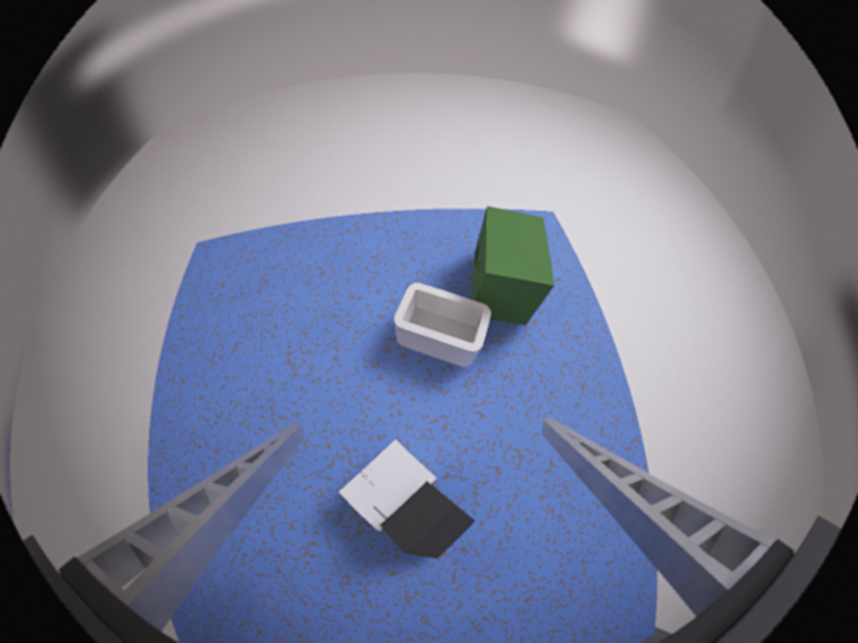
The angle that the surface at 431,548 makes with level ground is 58°.
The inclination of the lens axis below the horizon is 62°.
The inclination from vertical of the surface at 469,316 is 1°.
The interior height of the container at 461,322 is 0.042m.
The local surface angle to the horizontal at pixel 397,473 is 0°.
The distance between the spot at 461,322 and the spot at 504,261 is 0.097m.
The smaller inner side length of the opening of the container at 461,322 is 0.044m.
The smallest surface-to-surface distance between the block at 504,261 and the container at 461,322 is 0.009m.
